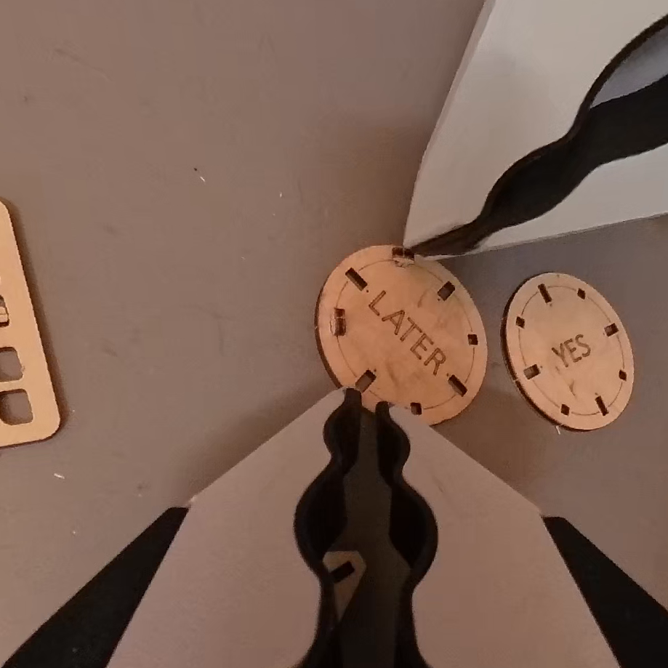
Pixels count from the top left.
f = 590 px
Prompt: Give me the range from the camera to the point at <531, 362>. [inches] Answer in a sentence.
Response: Seen from the camera, the point at <531, 362> lies at a depth of 7.0 inches.

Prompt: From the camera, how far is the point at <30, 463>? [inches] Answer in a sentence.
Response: The distance from the camera to the point at <30, 463> is 4.8 inches.

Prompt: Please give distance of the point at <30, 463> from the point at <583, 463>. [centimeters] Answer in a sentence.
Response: As the crow flies, the point at <30, 463> to the point at <583, 463> is 15.1 centimeters.

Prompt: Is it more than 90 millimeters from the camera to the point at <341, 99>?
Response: yes

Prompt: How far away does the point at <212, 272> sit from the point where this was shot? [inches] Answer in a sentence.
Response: In camera coordinates, the point at <212, 272> has a depth of 6.1 inches.

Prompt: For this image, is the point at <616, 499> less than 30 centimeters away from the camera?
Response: yes

